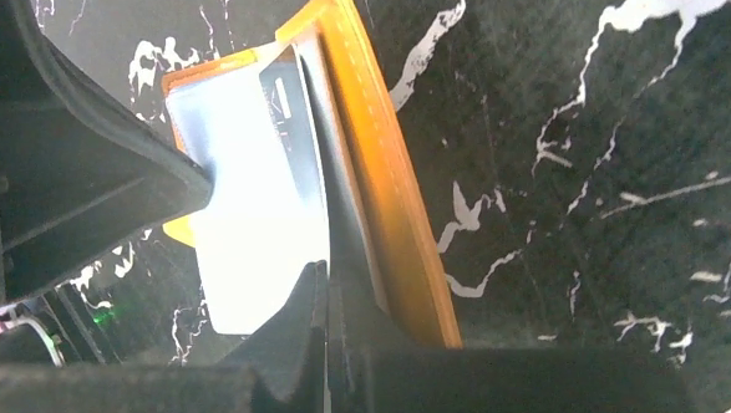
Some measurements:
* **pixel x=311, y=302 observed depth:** 11 cm
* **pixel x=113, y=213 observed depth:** 17 cm
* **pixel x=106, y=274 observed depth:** 31 cm
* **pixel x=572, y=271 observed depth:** 13 cm
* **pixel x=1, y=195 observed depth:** 13 cm
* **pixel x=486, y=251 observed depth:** 15 cm
